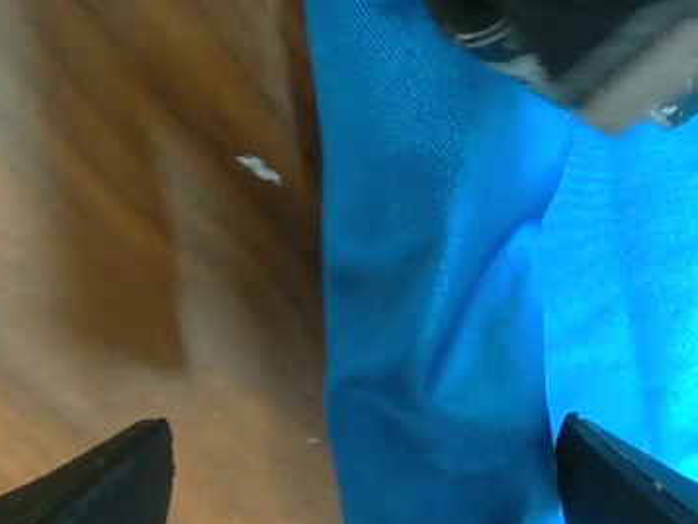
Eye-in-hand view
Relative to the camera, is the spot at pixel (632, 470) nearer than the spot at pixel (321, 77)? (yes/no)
Yes.
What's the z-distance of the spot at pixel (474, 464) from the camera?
About 5.3 in.
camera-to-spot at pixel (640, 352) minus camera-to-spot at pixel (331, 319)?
About 1.2 in.
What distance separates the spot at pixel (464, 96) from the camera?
About 4.9 in.
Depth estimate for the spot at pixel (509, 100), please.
About 5.0 in.
